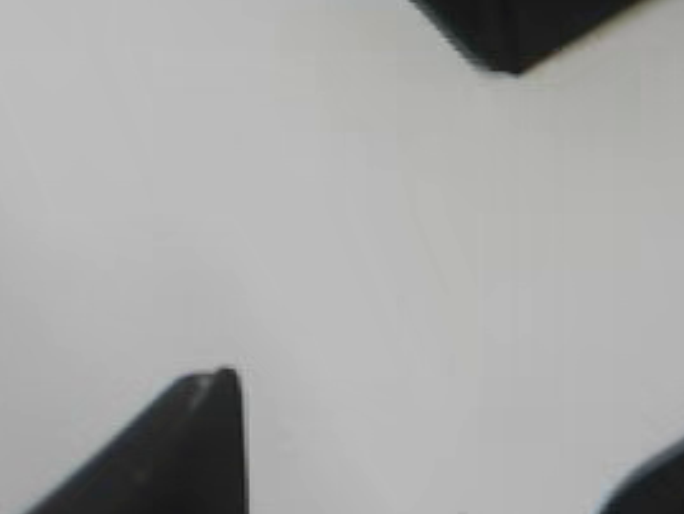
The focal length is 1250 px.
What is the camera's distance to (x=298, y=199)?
0.347 m

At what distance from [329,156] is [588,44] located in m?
0.087

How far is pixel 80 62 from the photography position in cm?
37.3

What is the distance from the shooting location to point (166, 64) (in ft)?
1.218

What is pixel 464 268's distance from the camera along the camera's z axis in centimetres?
33.5

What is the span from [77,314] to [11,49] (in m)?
0.091

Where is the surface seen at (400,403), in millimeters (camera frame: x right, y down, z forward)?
(15, 37, 321)

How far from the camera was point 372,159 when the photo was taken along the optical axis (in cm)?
35.2

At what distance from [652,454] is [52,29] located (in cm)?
21.2

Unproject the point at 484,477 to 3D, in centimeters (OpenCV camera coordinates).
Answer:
(3.5, 5.4, 31.2)

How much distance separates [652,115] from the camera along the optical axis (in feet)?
1.161

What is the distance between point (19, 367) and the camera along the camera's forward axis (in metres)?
0.329

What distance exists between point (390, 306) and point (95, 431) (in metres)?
0.078

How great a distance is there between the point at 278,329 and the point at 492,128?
0.084m

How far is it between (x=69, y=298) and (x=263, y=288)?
49 mm

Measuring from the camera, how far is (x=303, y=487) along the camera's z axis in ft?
1.023

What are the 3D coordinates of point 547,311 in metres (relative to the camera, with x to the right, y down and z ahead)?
(0.054, 0.015, 0.328)

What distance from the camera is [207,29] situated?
1.236 feet
